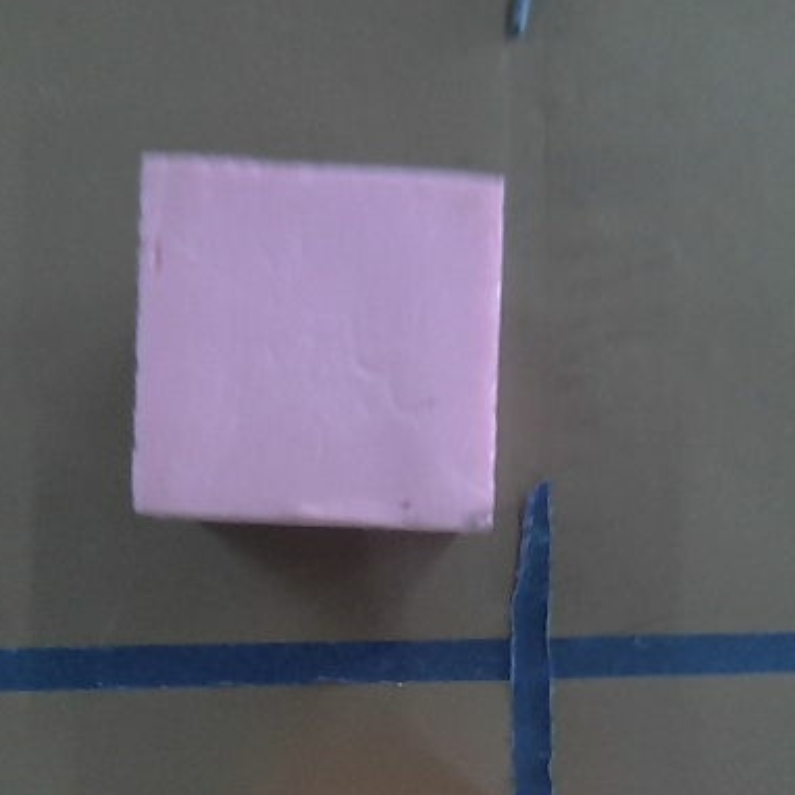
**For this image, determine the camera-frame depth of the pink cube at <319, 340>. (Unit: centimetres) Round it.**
17

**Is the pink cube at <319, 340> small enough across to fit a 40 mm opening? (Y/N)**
N.

